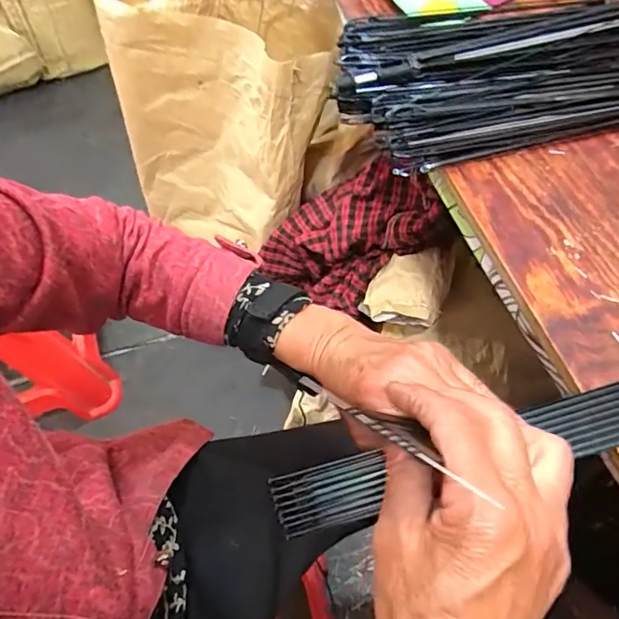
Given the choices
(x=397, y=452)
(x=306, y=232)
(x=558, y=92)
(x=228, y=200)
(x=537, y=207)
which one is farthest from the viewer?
(x=228, y=200)

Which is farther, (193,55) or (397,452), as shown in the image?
(193,55)

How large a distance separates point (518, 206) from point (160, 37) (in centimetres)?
58.4

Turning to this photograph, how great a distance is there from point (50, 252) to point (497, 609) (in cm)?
30.9

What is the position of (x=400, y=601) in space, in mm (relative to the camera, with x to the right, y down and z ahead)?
(37, 115, 188)

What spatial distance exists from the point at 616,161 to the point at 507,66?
0.431ft

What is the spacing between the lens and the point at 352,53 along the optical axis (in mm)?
472

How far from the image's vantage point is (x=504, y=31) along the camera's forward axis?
0.45m

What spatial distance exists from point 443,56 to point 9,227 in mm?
378

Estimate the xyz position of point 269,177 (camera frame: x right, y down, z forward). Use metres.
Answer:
(-0.059, -0.211, 0.783)

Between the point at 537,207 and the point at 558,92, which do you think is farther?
the point at 558,92

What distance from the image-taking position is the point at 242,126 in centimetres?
79.2

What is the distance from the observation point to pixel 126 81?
0.79m

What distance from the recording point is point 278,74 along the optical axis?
630 millimetres

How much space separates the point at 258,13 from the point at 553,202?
74.4 centimetres

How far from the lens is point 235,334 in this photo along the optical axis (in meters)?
0.38

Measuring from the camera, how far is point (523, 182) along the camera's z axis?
0.40 meters

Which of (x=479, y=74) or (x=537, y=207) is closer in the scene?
(x=537, y=207)

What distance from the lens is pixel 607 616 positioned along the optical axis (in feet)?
2.81

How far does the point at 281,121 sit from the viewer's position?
696 millimetres

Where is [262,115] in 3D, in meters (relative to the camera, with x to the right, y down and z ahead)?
(-0.064, -0.284, 0.717)

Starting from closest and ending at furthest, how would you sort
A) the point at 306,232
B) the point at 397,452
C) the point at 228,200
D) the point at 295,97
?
the point at 397,452 < the point at 295,97 < the point at 306,232 < the point at 228,200
